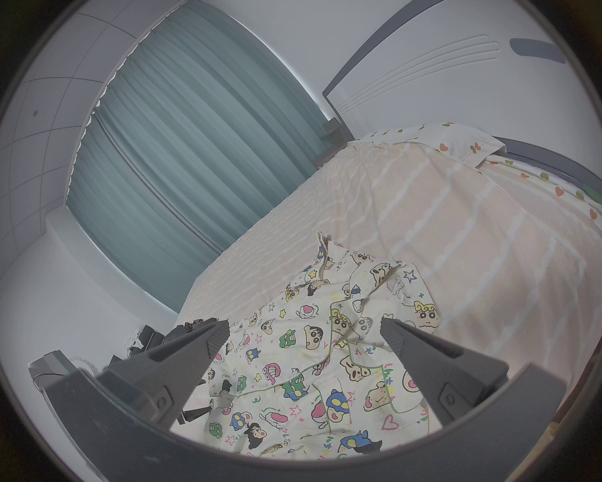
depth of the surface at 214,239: 1.69 metres
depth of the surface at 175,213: 1.46 metres
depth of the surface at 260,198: 1.56 metres
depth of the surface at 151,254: 1.62 metres
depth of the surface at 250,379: 0.29 metres
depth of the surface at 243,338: 0.41 metres
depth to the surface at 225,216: 1.60 metres
